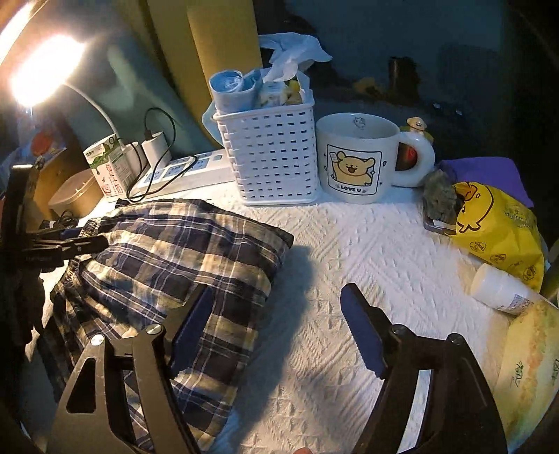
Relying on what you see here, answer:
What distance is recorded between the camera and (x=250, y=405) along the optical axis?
0.113 meters

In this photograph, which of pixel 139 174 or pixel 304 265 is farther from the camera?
pixel 139 174

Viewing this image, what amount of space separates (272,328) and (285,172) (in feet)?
0.511

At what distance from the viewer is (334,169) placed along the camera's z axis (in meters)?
0.225

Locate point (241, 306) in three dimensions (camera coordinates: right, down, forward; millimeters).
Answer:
(-24, 54, 143)

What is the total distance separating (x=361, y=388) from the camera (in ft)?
0.369

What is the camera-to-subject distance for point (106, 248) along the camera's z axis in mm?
176

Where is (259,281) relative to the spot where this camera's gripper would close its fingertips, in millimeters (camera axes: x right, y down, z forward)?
(-13, 1, 26)

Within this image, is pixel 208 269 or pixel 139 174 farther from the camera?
pixel 139 174

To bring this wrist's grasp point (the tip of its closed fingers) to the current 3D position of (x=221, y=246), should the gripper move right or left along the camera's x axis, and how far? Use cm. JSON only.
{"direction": "left", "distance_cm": 4.5}

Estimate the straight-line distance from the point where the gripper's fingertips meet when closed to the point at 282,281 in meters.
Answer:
0.057

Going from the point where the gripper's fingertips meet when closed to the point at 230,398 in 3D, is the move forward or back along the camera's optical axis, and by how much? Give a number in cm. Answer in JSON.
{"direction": "back", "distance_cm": 2.2}

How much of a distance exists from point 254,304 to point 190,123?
288 millimetres

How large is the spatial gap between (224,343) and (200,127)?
31.0 centimetres

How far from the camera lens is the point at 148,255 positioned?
0.162 metres

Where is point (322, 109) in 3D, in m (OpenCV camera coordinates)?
(0.077, -0.200, 0.313)

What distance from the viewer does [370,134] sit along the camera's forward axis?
0.818ft

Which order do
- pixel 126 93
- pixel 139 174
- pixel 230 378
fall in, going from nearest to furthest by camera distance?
pixel 230 378 → pixel 126 93 → pixel 139 174

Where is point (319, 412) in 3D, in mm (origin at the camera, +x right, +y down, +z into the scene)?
(30, 125, 105)

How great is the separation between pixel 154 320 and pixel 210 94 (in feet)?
0.934

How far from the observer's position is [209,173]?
0.982 ft

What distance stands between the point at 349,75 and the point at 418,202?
0.223 metres

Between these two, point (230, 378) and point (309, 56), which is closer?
point (230, 378)

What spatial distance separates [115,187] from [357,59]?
47.4 centimetres

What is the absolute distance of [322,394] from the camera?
0.115m

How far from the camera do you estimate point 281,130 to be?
0.626 ft

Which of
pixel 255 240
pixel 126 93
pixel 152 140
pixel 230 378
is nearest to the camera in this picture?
pixel 230 378
